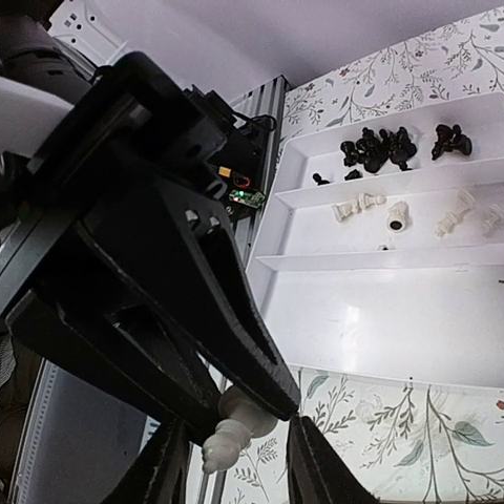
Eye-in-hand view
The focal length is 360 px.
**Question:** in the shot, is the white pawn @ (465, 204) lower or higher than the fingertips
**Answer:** higher

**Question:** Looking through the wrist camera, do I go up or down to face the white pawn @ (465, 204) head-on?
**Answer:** up

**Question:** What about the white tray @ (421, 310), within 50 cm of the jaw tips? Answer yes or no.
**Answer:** yes

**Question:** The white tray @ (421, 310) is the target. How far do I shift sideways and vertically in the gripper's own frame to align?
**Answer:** 15.1 cm right; 6.5 cm down

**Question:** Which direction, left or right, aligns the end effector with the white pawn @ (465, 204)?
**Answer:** right

